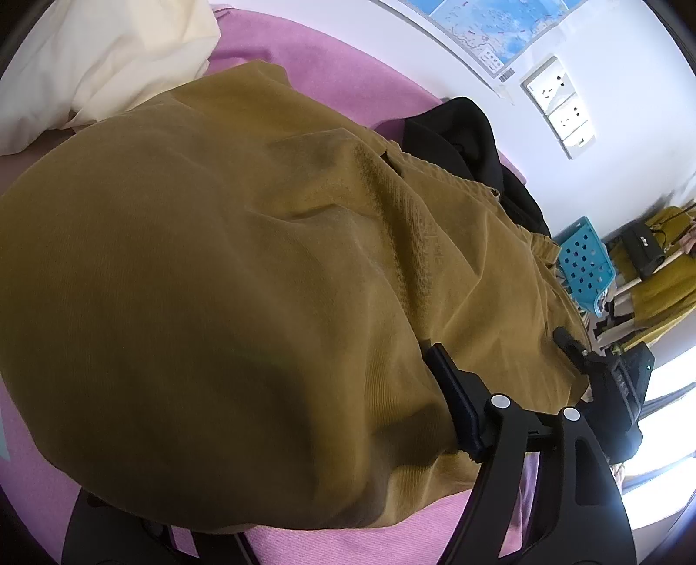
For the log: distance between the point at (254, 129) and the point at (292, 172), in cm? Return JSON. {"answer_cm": 3.5}
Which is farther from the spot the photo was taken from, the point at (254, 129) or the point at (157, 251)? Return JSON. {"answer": "point at (254, 129)"}
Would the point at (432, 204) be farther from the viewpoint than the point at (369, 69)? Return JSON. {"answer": false}
